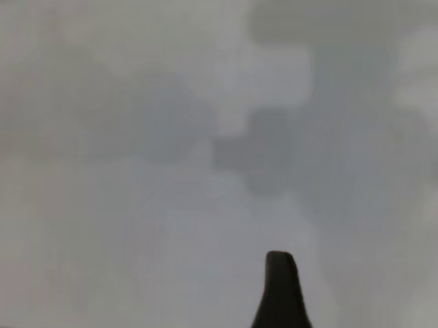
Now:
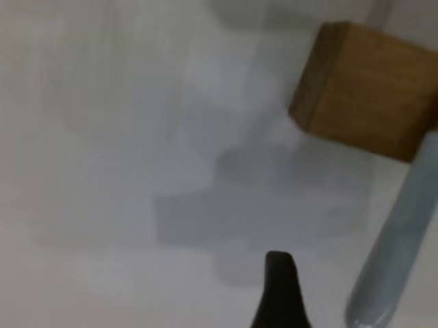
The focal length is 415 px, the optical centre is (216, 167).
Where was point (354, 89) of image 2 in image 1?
out of view
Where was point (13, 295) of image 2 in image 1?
[157, 56]
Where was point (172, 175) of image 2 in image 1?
out of view
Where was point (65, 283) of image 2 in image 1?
[190, 45]
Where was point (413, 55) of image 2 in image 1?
out of view
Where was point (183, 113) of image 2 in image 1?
out of view
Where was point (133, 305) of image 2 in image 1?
[234, 60]
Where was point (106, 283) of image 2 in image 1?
[216, 44]
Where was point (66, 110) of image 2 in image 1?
out of view
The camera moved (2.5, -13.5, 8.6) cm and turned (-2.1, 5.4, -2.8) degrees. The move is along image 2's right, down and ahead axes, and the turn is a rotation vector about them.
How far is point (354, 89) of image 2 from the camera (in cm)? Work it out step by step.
Same point in image 1: out of view, so can't triangulate
Depth ≈ 12.2 cm
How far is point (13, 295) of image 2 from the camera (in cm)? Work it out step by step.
Same point in image 1: (157, 56)
Lens distortion: small
Without the rotation = (157, 56) rotated by (2.1, -5.4, 2.8) degrees = (122, 34)
Disparity in y = 34 − 295 = -261 px
Pixels from centre = 34 − 167 = -133 px
Depth = (focal length × move down − pixels from centre × move ahead) / disparity = (415 × (-13.5) − (-133) × 8.6) / (-261) = (-5602.5 − (-1143.8)) / (-261) = -4458.7 / (-261) = 17.1 cm
